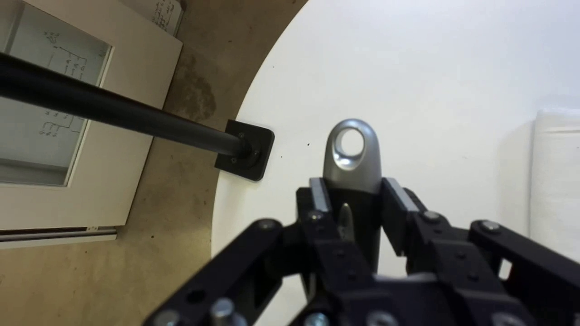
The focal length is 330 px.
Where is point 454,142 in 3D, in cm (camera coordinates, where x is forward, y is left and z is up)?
(37.6, -18.7, 2.3)

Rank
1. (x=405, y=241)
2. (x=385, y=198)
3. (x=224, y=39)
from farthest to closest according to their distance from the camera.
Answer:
(x=224, y=39)
(x=385, y=198)
(x=405, y=241)

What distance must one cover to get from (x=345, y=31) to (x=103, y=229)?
4.866 ft

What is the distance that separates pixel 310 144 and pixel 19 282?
224.5 centimetres

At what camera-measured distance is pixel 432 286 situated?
9.5 cm

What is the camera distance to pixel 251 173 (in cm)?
47.3

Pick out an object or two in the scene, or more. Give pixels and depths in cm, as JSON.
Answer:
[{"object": "folded cloth", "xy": [557, 185], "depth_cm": 32.3}]

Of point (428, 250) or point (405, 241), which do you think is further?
point (405, 241)

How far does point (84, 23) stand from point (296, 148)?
114.0 cm

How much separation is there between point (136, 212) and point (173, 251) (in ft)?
0.97

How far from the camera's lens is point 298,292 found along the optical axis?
16.87 inches

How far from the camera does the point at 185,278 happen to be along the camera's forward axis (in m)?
1.40

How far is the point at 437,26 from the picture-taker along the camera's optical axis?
0.40 metres

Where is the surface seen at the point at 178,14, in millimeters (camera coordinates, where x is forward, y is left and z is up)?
(1633, 541, 733)

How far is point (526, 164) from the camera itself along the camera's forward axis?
34.5cm

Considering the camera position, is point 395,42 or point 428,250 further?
point 395,42

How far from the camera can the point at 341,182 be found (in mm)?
162

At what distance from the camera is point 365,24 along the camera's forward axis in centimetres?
44.2
